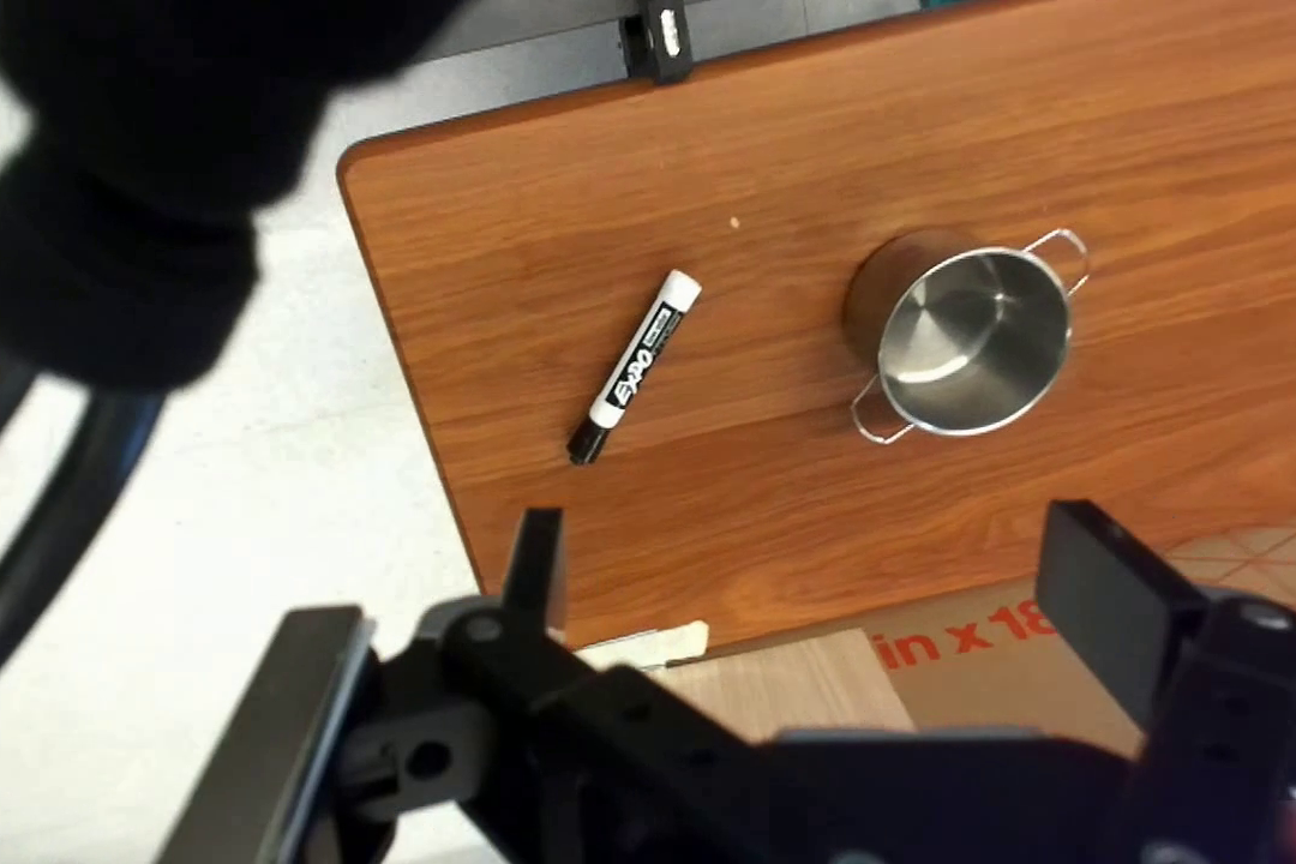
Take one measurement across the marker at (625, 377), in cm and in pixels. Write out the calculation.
Real span ≈ 12.4 cm
Opposite edges: (572, 462), (689, 276)
Span in pixels = sqrt((689 - 572)^2 + (462 - 276)^2) = 220 px
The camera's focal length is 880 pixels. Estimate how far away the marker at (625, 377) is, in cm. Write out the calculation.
Distance from the camera = focal length * real span / span in pixels = 880 * 12.4 / 220 = 49.6 cm
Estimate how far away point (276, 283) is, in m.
1.218
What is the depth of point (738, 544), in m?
0.534
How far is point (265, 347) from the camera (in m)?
1.253
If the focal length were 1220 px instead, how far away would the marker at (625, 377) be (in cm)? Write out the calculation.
Distance from the camera = focal length * real span / span in pixels = 1220 * 12.4 / 220 = 68.8 cm
